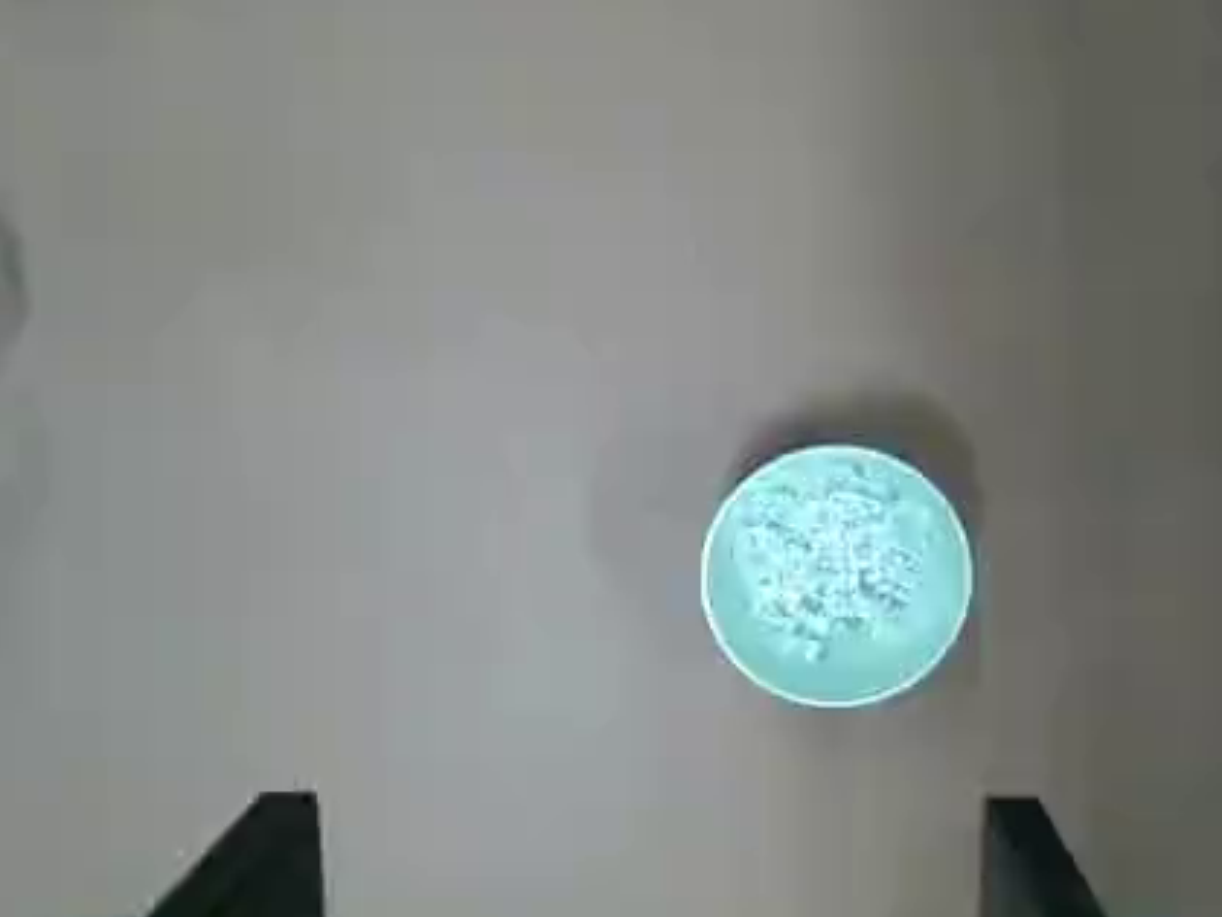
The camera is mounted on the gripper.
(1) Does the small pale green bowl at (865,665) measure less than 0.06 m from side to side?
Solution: No
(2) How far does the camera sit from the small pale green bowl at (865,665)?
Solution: 59.2 cm
